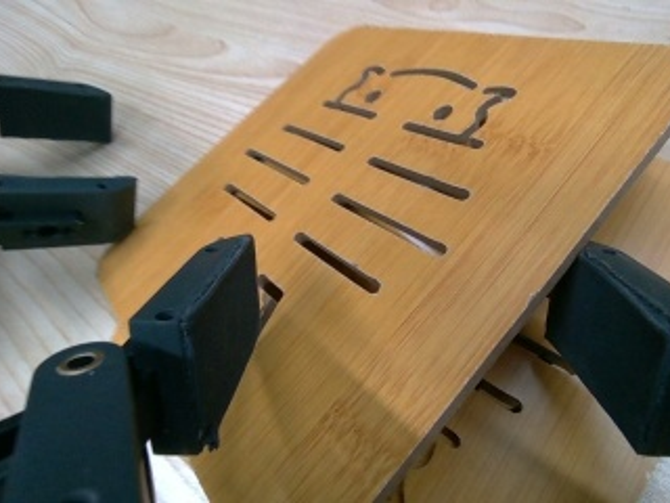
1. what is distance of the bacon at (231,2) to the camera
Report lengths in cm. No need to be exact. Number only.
not in this picture
2. Any raised top board in view? (Y/N)
Y
